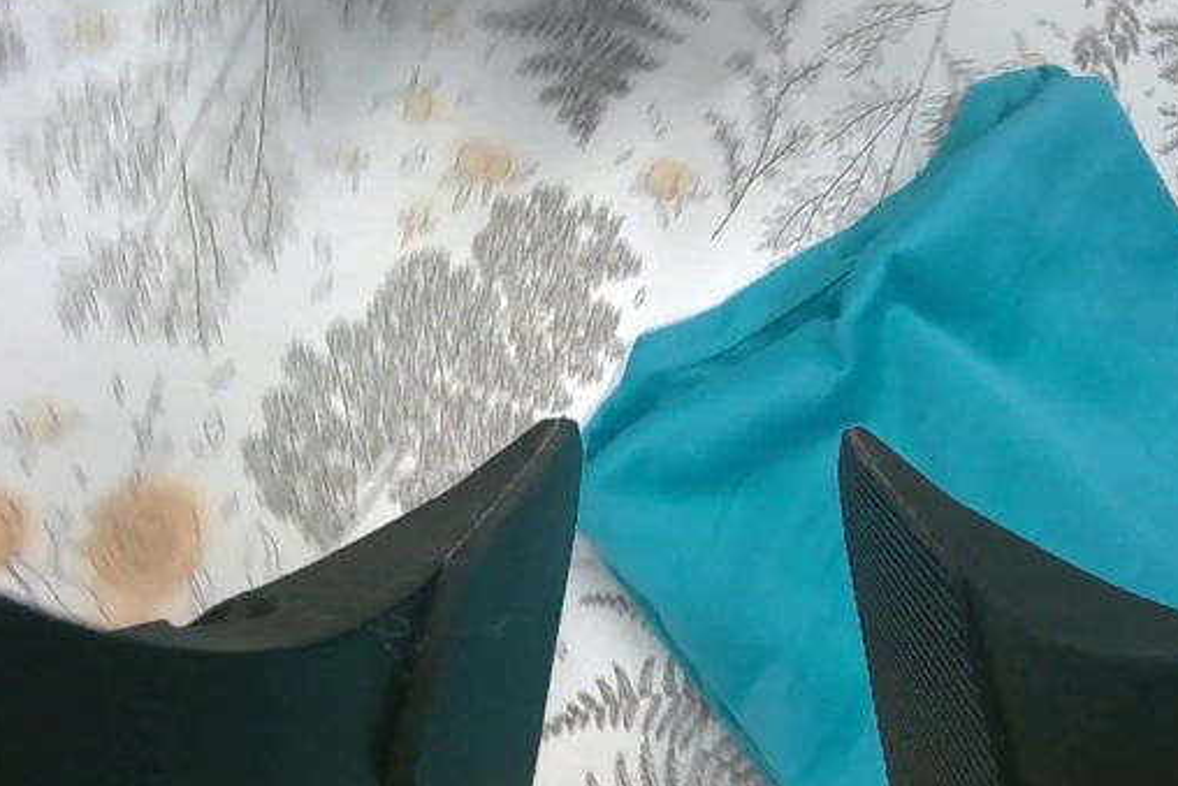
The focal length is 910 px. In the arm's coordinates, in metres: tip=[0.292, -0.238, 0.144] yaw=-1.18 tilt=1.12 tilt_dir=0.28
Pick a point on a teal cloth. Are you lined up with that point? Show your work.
Teal cloth: pixel (1023, 318)
Spot straight below the gripper: (620, 481)
Error right in the image ≈ 0.123 m
Error up in the image ≈ 0.053 m
Image right, in the arm's axes = (cos(yaw), sin(yaw)) = (cos(-1.18), sin(-1.18)) = (0.381, -0.925)
Image up, in the arm's axes = (-sin(yaw), cos(yaw)) = (0.925, 0.381)
Move = error right × image right + error up × image up = 0.123 × (0.381, -0.925) + 0.053 × (0.925, 0.381) = (0.096, -0.094) m
Goal = tip + move = (0.292, -0.238) + (0.096, -0.094) = (0.388, -0.332) m
Length of the move = √(0.096² + (-0.094)²) = 0.134 m
Lined up (within 0.02 m)? 0.134 ≥ 0.02, so no
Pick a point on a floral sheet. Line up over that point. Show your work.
Floral sheet: pixel (374, 126)
Spot straight below the gripper: (620, 481)
Error right in the image ≈ -0.075 m
Error up in the image ≈ 0.109 m
Image right, in the arm's axes = (cos(yaw), sin(yaw)) = (cos(-1.18), sin(-1.18)) = (0.381, -0.925)
Image up, in the arm's axes = (-sin(yaw), cos(yaw)) = (0.925, 0.381)
Move = error right × image right + error up × image up = -0.075 × (0.381, -0.925) + 0.109 × (0.925, 0.381) = (0.072, 0.111) m
Goal = tip + move = (0.292, -0.238) + (0.072, 0.111) = (0.364, -0.127) m
Length of the move = √(0.072² + 0.111²) = 0.132 m
Lined up before moving (within 0.02 m)? 0.132 ≥ 0.02, so no
